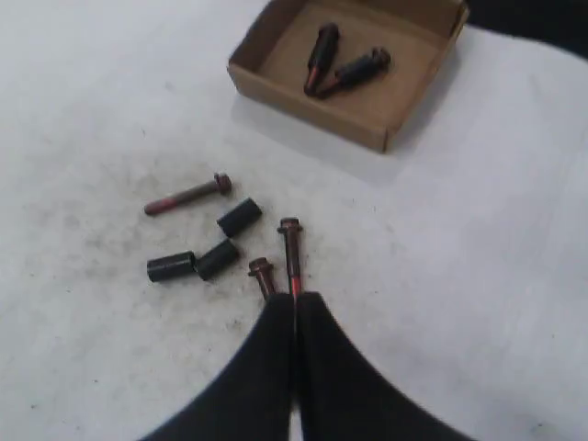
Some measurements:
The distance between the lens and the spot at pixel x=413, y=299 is 33.1 centimeters.
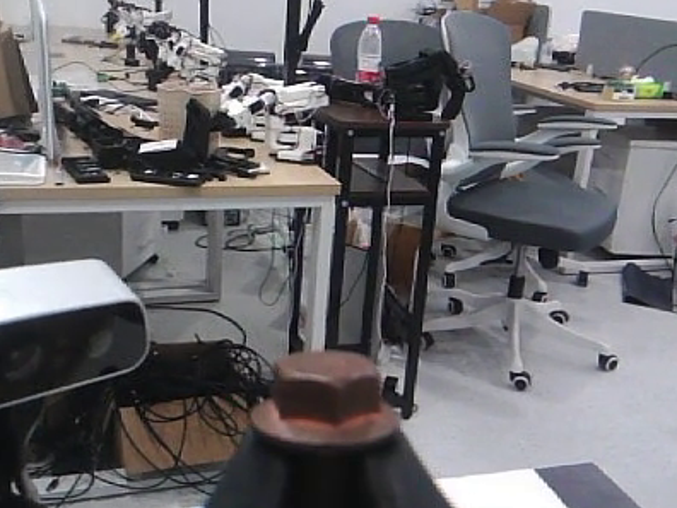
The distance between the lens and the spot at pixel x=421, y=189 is 218.9 centimeters.
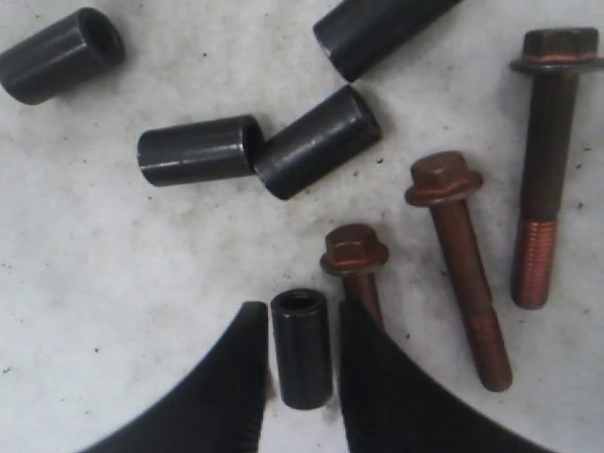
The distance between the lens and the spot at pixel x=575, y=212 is 12.7 centimeters.
